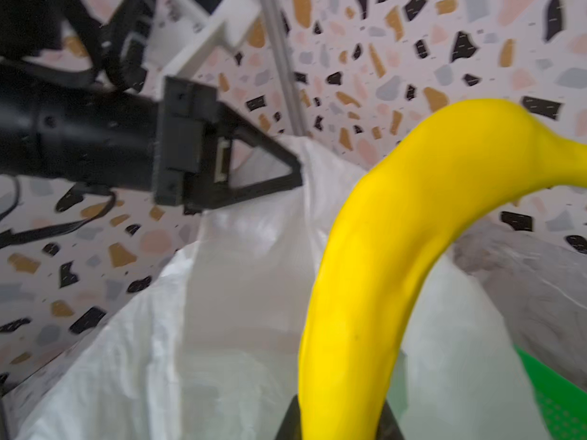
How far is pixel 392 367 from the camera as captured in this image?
2.63 inches

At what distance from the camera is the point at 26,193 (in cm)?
55.7

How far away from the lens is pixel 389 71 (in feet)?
1.86

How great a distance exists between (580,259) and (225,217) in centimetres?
53.0

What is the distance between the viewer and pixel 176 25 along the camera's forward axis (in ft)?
0.70

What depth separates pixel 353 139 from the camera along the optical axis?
0.72 meters

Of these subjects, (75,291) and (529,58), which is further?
(75,291)

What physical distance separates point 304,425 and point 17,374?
75.2 cm

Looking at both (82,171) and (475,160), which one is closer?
(475,160)

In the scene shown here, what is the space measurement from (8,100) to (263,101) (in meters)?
0.61

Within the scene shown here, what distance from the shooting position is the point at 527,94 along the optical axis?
414 mm

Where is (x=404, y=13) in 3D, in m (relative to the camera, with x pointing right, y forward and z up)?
(0.179, 0.495, 0.307)

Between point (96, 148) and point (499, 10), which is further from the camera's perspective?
point (499, 10)

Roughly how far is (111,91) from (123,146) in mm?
31

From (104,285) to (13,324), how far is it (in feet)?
0.43

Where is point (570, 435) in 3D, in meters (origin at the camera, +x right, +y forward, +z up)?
(0.256, 0.256, -0.186)

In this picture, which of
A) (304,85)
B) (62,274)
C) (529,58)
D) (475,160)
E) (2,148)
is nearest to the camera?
(475,160)

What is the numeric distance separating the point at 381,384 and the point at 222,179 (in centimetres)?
17.7

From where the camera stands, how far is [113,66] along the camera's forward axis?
0.20 m

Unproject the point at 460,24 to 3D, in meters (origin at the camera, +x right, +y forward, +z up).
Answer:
(0.245, 0.441, 0.265)

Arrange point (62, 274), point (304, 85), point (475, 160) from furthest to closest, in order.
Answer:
point (304, 85), point (62, 274), point (475, 160)

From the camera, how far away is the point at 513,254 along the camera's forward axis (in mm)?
469

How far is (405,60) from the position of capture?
0.53 m
